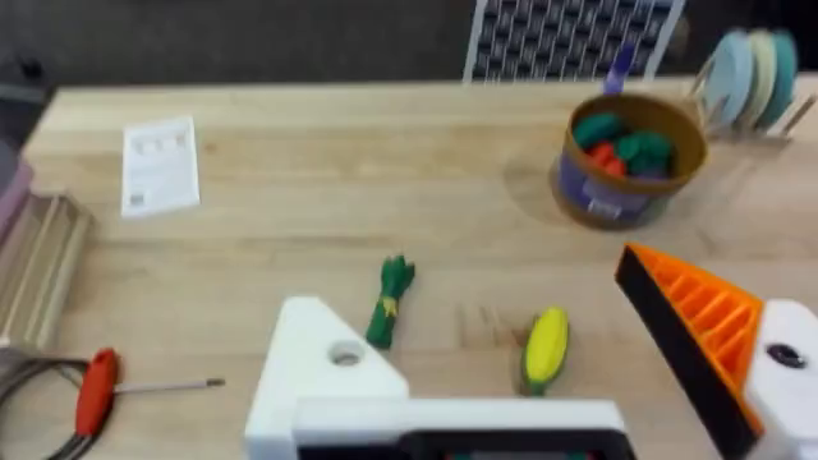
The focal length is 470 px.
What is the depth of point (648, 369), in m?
0.450
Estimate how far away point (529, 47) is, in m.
1.653
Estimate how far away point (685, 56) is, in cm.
197.2
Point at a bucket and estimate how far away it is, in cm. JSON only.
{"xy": [611, 202], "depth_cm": 49.0}
